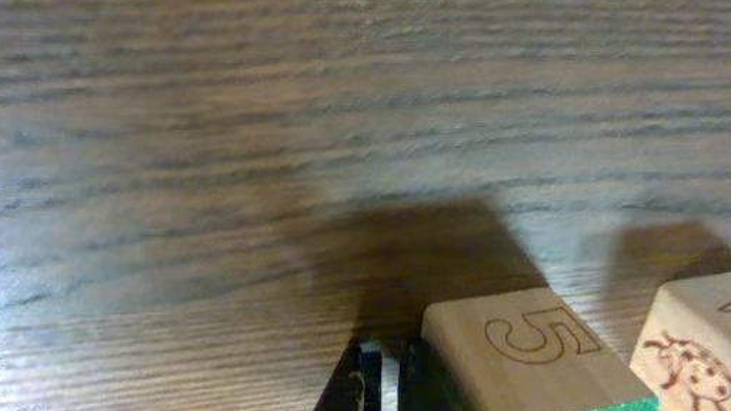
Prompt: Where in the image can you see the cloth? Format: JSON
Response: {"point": null}

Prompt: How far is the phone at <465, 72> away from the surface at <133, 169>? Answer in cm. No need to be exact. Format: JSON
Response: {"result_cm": null}

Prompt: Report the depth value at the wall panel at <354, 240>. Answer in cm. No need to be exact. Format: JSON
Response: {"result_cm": null}

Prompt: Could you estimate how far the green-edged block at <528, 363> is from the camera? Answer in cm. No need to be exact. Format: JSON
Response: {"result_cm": 8}

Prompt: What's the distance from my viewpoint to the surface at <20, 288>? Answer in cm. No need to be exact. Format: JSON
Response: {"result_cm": 7}

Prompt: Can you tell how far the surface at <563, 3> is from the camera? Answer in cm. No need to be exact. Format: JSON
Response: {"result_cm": 7}

